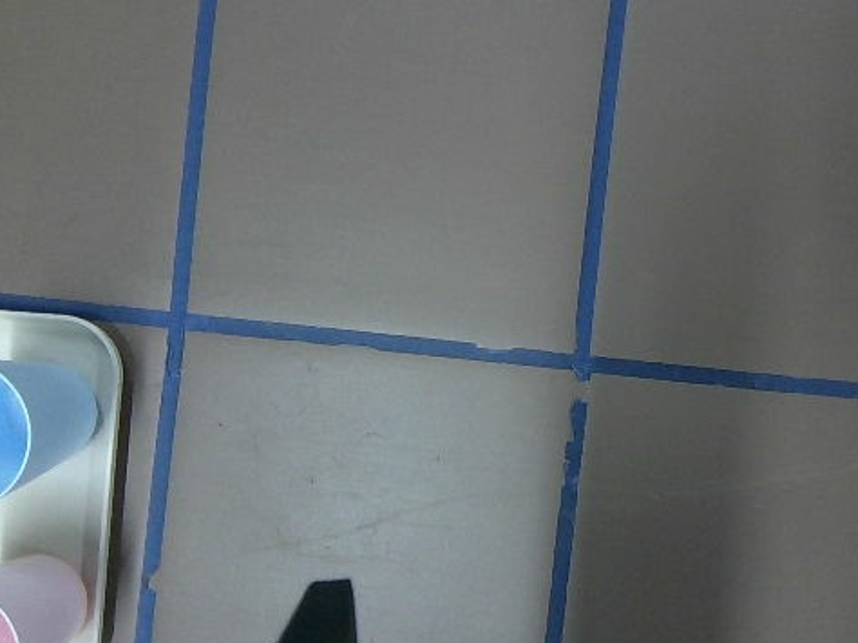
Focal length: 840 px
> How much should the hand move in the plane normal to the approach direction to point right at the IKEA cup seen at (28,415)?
left by 26.7 cm and down by 3.1 cm
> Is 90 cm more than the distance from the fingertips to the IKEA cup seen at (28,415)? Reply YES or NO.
YES
